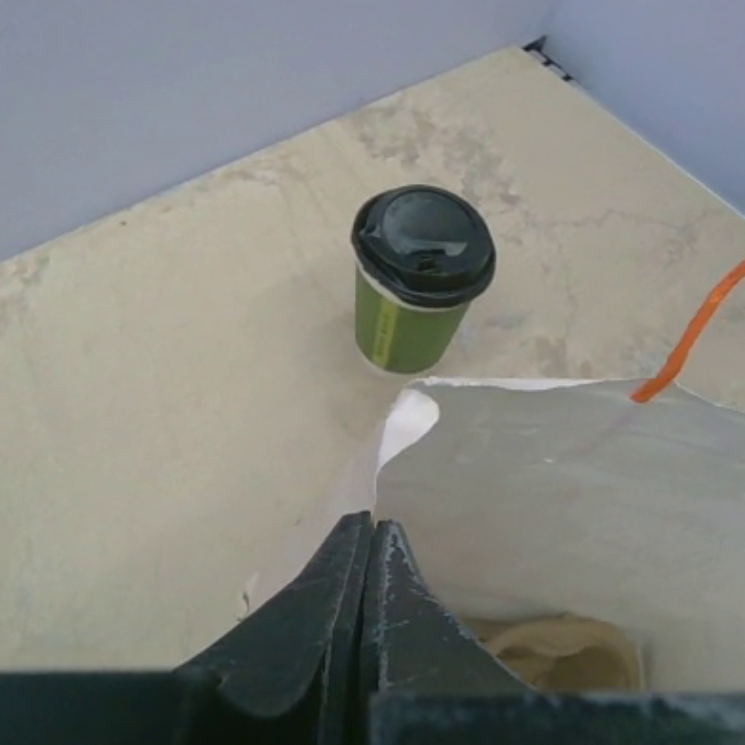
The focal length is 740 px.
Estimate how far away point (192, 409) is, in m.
0.49
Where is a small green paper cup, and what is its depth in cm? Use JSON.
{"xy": [424, 248], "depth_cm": 45.0}
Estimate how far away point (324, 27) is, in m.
0.59
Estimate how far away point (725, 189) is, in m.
0.75
